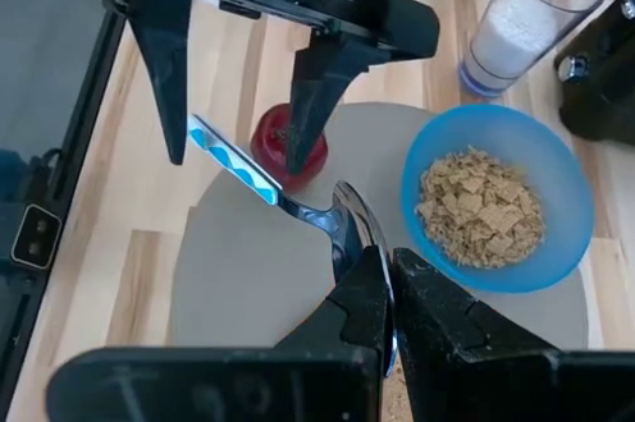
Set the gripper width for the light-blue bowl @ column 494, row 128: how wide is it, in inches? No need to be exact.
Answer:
Something like 7 inches.
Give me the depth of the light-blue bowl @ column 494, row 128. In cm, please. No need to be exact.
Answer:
It's about 40 centimeters away.
